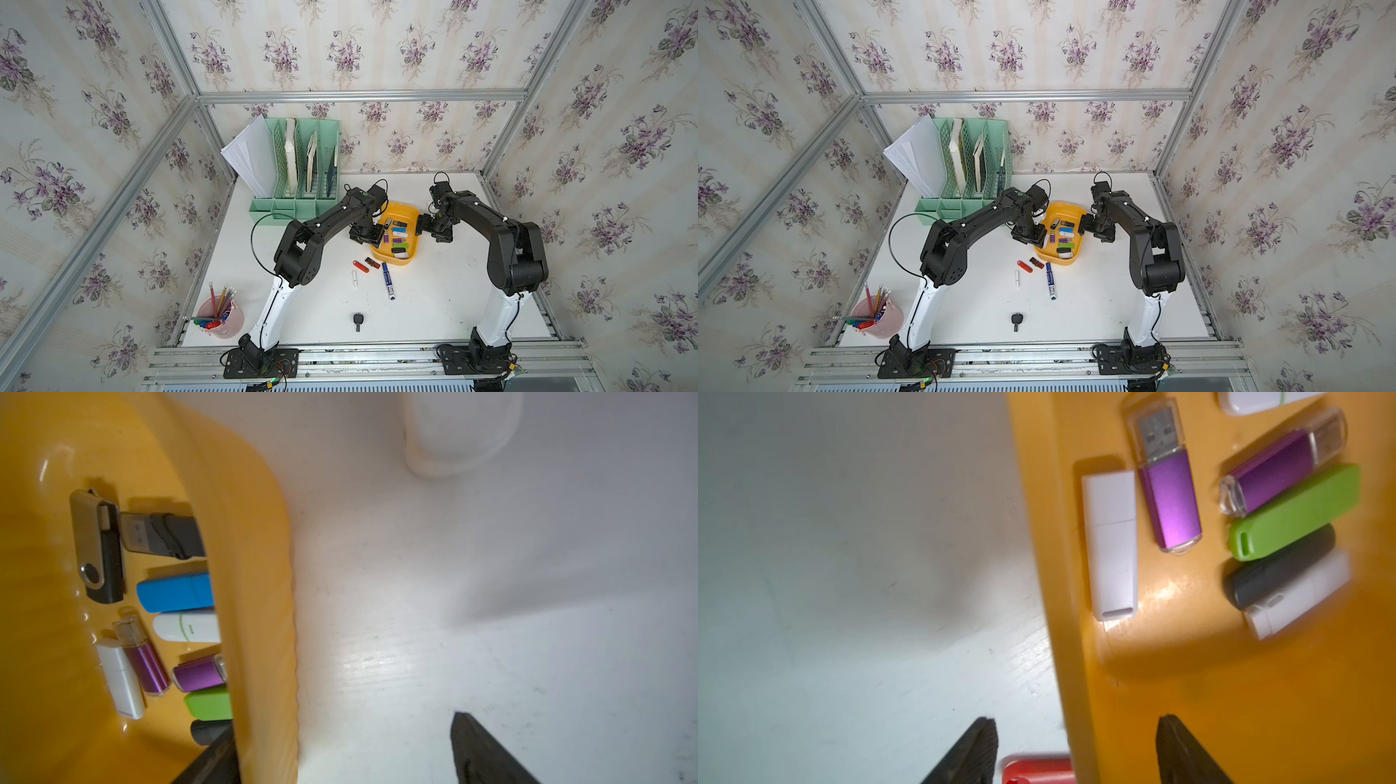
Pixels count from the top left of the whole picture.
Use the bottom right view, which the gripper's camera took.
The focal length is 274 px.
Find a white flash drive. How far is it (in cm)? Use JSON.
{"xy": [1112, 545], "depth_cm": 10.6}
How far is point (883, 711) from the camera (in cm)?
12.2
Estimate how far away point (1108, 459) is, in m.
0.098
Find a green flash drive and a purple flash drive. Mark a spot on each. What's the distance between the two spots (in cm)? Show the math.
Green flash drive: at (1293, 510), depth ≈ 11.0 cm
Purple flash drive: at (1168, 498), depth ≈ 10.1 cm
Difference in the image plane ≈ 5.4 cm
Depth difference = 11.0 - 10.1 = 0.9 cm
Total distance = sqrt(difference in the image plane^2 + depth difference^2) = sqrt(5.4^2 + 0.9^2) = 5.5 cm
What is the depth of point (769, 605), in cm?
9.7
